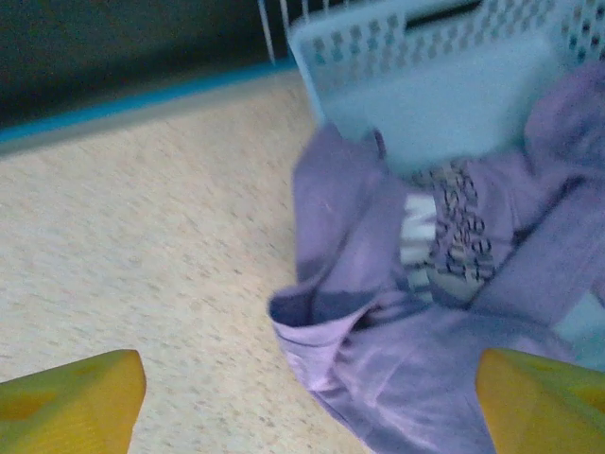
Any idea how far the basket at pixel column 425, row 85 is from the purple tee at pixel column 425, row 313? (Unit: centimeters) That's roughly 22.7 centimeters.
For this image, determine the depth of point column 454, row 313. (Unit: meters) About 0.210 meters from the camera.
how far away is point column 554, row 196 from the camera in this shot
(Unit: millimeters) Around 283 millimeters.
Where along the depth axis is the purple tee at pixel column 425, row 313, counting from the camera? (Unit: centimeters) Around 19.8 centimeters.
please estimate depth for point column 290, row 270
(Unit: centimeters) The camera is 30.2 centimeters from point column 290, row 270.
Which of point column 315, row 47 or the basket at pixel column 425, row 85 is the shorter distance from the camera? Point column 315, row 47 is nearer the lens.
